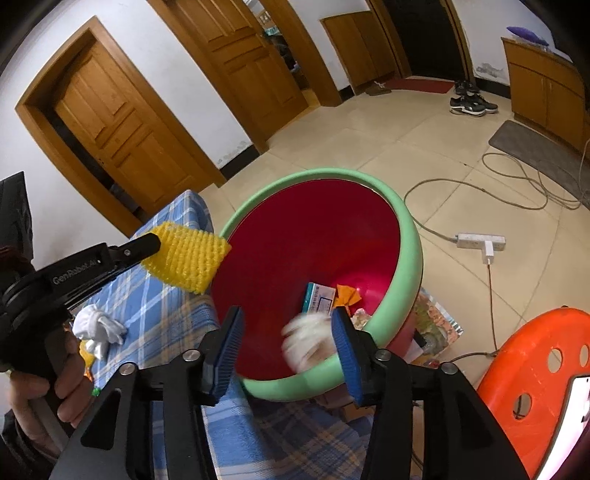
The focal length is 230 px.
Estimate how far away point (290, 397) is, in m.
0.126
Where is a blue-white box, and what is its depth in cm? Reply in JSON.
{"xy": [317, 297], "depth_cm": 38.8}
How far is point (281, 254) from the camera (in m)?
0.346
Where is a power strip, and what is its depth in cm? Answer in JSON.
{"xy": [479, 244], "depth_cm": 54.4}
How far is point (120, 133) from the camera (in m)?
1.356
